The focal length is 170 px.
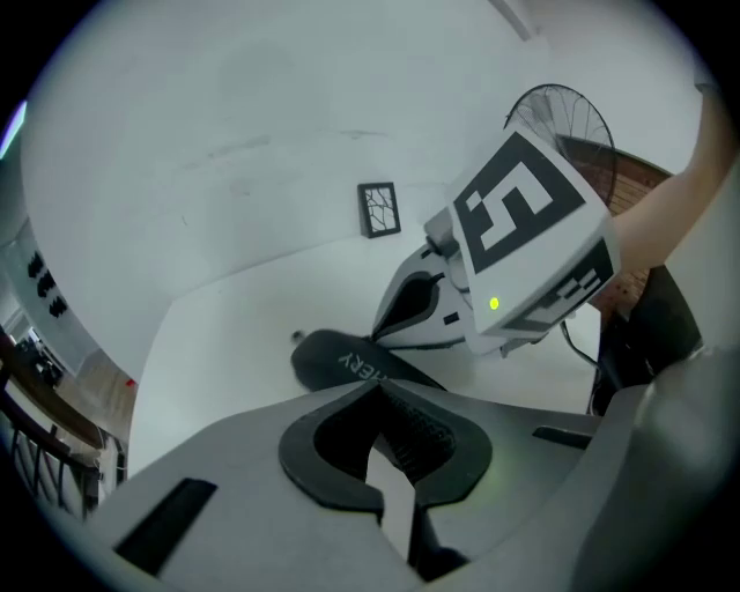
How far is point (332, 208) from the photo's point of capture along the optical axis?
0.44 meters

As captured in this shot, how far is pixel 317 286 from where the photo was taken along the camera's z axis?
0.32 m

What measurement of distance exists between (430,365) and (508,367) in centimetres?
9.9

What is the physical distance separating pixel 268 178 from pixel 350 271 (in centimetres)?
29.3

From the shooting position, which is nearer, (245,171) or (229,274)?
(245,171)

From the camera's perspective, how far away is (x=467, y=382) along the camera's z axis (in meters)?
0.17

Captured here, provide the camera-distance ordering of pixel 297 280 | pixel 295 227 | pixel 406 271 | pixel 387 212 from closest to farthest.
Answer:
pixel 406 271
pixel 297 280
pixel 295 227
pixel 387 212

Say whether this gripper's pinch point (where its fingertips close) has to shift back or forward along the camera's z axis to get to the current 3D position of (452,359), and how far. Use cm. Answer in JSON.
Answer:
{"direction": "forward", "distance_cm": 8.2}

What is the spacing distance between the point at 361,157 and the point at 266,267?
14.96 inches

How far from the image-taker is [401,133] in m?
0.41

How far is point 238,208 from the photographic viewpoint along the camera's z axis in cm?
31.7

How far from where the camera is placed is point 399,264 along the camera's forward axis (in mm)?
370

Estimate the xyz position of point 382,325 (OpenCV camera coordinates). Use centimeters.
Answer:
(0.8, 3.2, 17.7)

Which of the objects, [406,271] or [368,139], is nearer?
[406,271]

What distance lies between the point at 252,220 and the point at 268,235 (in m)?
0.05

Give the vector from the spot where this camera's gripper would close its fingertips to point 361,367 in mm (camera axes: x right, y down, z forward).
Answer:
(-18, 2, 16)

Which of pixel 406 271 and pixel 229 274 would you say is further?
pixel 229 274

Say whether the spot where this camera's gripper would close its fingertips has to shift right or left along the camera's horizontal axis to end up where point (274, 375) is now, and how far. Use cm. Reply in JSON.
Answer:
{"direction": "left", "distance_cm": 12.8}

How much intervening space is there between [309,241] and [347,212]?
0.13 m

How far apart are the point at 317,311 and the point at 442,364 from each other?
0.19 m

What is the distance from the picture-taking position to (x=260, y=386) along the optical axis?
0.555 feet

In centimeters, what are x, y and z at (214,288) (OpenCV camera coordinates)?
(-38.4, -1.4, 33.3)

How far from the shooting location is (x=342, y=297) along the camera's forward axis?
291 mm

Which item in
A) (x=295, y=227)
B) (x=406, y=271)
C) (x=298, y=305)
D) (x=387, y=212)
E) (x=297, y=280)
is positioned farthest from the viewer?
(x=387, y=212)

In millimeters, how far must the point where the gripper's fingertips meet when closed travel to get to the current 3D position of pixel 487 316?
77

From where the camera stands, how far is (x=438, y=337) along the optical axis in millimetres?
121

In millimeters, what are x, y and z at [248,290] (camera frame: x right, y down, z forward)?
(-264, -7, 319)
